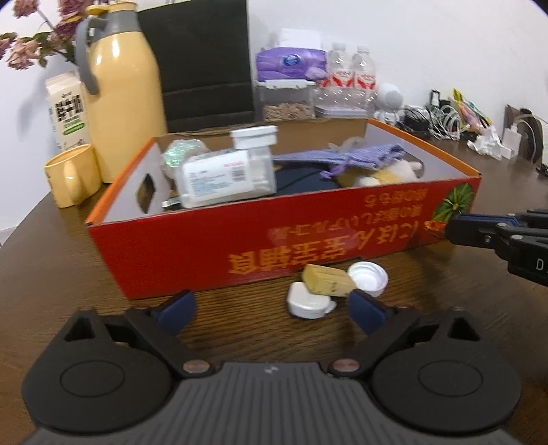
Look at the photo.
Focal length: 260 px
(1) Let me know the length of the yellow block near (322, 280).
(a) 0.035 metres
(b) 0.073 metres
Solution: (a)
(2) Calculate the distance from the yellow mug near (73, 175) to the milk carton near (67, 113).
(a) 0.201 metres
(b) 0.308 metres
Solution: (a)
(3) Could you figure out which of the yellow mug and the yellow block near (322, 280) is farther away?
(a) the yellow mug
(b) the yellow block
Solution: (a)
